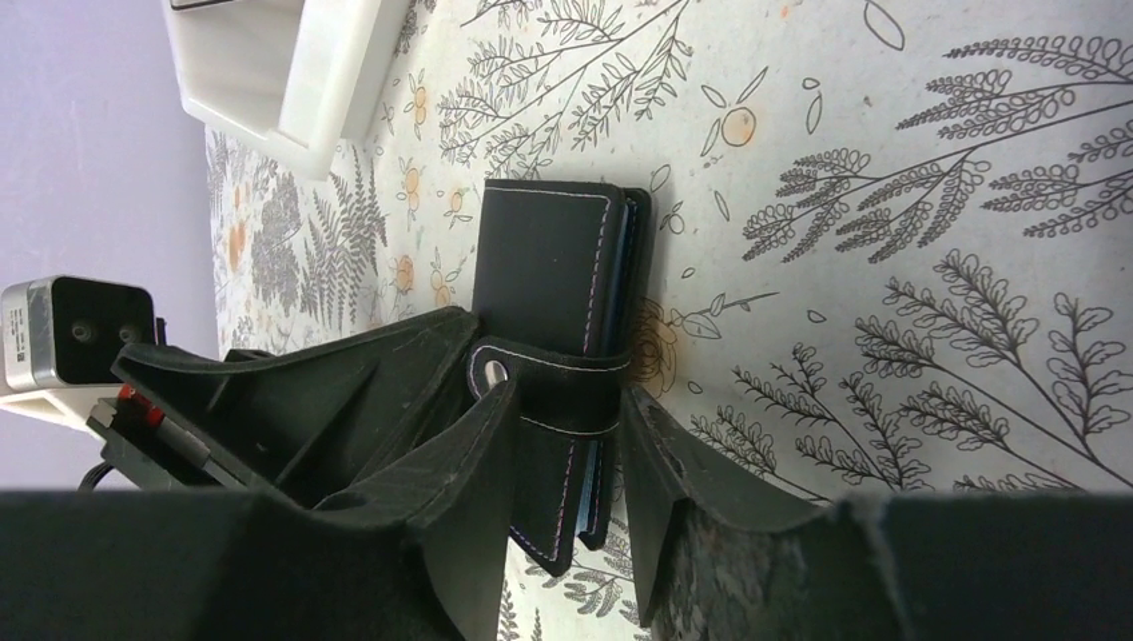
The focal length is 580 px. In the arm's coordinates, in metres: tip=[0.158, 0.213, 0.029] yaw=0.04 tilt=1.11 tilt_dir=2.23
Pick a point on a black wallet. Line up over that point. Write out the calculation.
Black wallet: pixel (564, 253)
Going straight down, the gripper lands at: (568, 398)
Gap right in the image: about -0.009 m
Gap up in the image: about 0.038 m
Image right, in the arm's axes = (cos(yaw), sin(yaw)) = (cos(0.04), sin(0.04)) = (0.999, 0.040)
Image up, in the arm's axes = (-sin(yaw), cos(yaw)) = (-0.040, 0.999)
Move = gap right * image right + gap up * image up = -0.009 * (0.999, 0.040) + 0.038 * (-0.040, 0.999) = (-0.011, 0.038) m
Goal = tip + move = (0.158, 0.213) + (-0.011, 0.038) = (0.147, 0.251) m
Length of the move = sqrt((-0.011)^2 + 0.038^2) = 0.040 m
Lined up before moving (within 0.02 m)? 0.040 >= 0.02, so no
